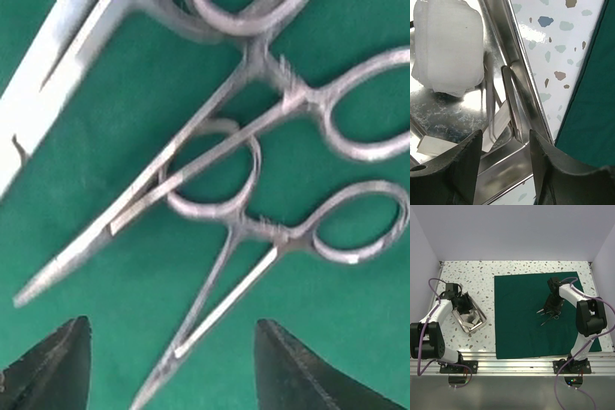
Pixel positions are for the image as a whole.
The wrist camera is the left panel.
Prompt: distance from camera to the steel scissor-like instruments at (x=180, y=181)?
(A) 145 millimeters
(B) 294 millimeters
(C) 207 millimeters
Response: (A)

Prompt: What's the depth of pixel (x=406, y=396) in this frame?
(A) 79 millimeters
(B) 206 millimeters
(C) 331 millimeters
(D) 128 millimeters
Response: (B)

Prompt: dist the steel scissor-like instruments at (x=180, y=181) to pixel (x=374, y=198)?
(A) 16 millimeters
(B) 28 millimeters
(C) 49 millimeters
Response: (C)

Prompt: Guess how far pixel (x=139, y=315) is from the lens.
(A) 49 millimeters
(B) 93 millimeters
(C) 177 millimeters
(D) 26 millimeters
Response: (C)

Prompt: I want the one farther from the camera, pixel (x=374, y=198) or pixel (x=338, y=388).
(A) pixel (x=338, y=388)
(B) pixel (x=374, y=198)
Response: (B)

